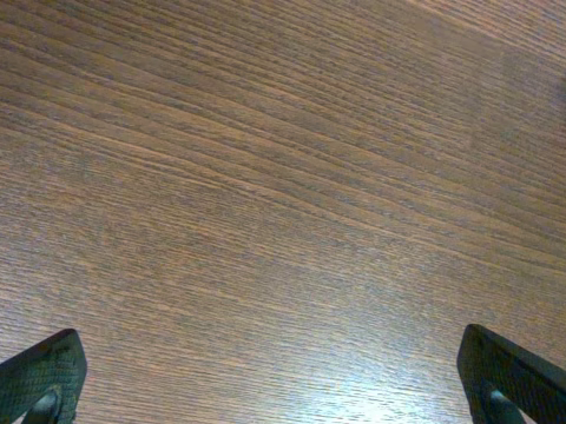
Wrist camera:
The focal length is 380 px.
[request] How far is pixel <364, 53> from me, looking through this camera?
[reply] Around 0.171 meters
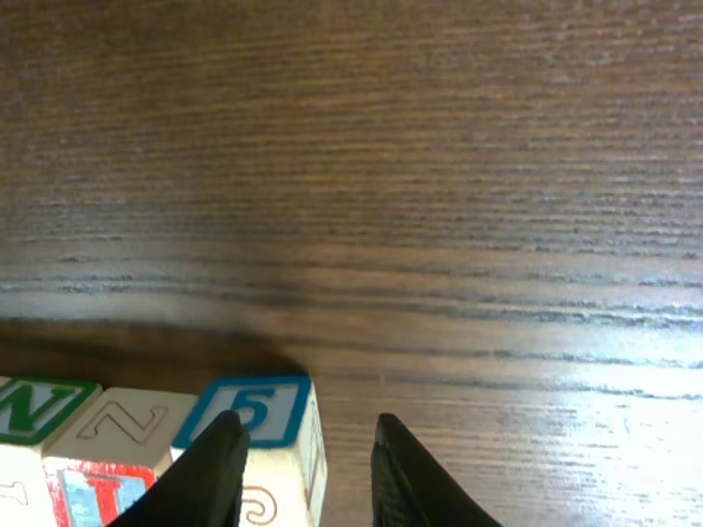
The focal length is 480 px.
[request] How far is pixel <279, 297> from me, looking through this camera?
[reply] Around 0.123 meters
